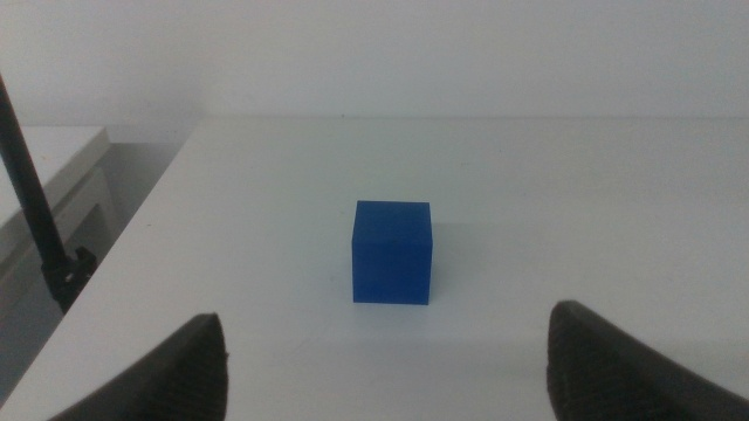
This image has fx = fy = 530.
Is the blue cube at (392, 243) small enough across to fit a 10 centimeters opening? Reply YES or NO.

YES

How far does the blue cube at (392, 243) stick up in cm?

Approximately 5.4 centimeters

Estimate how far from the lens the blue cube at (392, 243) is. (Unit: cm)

Approximately 32.4 centimeters

